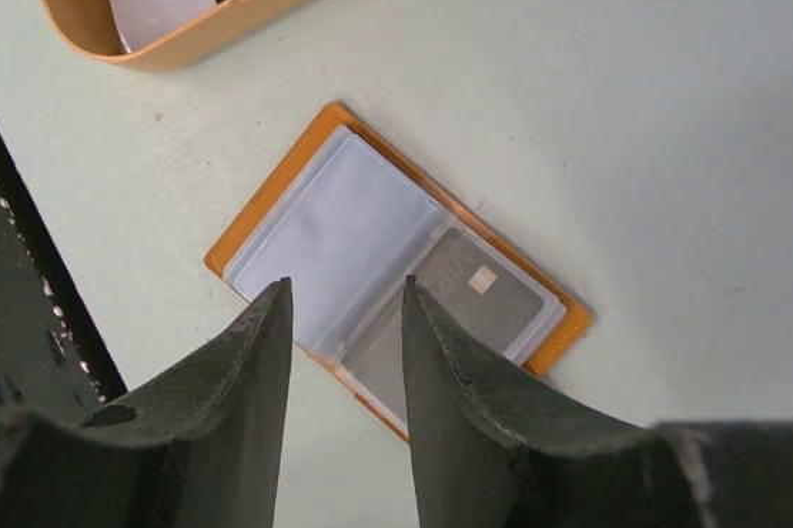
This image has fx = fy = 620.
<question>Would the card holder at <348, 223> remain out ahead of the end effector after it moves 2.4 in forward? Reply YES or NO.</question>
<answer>YES</answer>
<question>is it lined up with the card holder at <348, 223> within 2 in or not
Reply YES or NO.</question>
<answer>NO</answer>
